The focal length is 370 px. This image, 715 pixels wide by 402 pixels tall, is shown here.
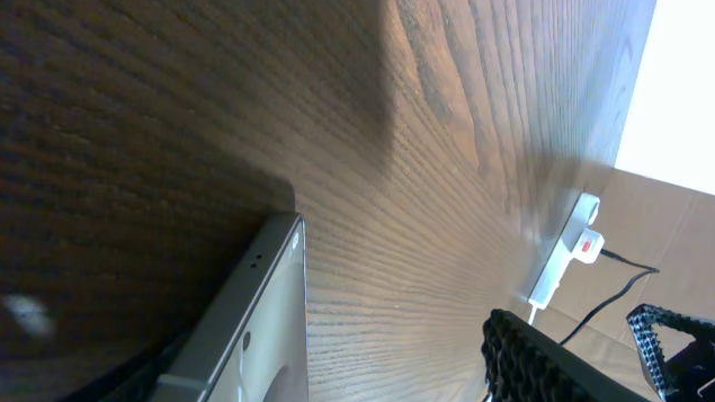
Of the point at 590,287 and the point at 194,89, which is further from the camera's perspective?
the point at 590,287

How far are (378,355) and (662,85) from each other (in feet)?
2.29

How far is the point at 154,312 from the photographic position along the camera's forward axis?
0.08 m

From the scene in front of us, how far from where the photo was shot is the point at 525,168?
27.8 centimetres

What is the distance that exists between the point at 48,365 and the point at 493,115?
192 mm

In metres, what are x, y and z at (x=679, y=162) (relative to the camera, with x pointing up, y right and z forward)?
(0.085, 0.715, 0.800)

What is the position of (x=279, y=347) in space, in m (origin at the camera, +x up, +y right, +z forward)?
(-0.037, -0.020, 0.093)

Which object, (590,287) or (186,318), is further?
(590,287)

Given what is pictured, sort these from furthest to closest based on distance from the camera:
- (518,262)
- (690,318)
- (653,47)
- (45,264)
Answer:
(653,47)
(518,262)
(690,318)
(45,264)

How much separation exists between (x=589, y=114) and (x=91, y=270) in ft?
1.51

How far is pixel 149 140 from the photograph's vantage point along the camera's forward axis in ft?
0.22

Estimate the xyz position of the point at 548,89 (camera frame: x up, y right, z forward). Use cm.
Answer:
(7.6, 13.0, 24.5)

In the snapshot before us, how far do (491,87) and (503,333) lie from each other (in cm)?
12.6

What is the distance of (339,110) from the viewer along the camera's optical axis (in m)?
0.10

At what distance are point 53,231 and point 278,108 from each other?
0.05 meters

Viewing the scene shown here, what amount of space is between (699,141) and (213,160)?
92.6cm

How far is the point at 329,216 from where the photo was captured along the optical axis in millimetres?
117

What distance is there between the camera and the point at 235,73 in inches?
2.97

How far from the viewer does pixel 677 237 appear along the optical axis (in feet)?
2.85

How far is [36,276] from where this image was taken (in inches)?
2.45

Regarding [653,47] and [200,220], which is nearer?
[200,220]

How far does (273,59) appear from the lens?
80 mm

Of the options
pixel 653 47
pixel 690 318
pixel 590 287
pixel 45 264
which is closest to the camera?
pixel 45 264
